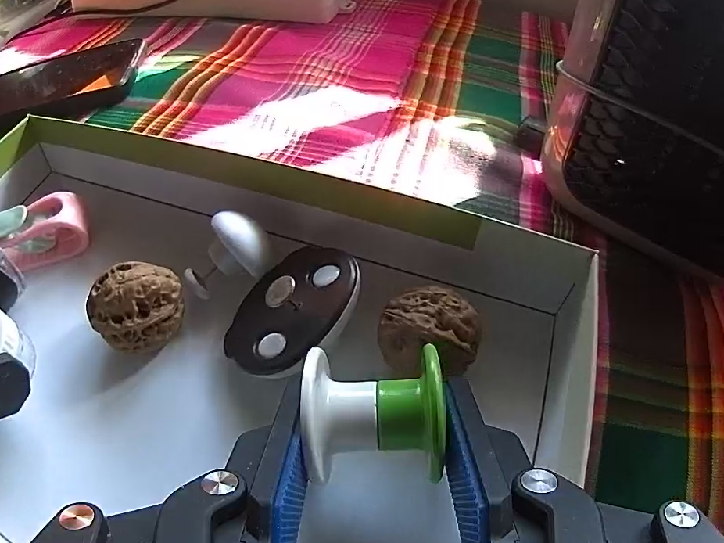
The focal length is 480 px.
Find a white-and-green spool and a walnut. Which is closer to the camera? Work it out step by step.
White-and-green spool: at (373, 415), depth ~ 10.1 cm
Walnut: at (431, 325), depth ~ 13.0 cm
Comparison: 10.1 < 13.0
Answer: white-and-green spool
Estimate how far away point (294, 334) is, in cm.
13.0
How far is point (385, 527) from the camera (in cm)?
11.7
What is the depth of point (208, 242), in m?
0.17
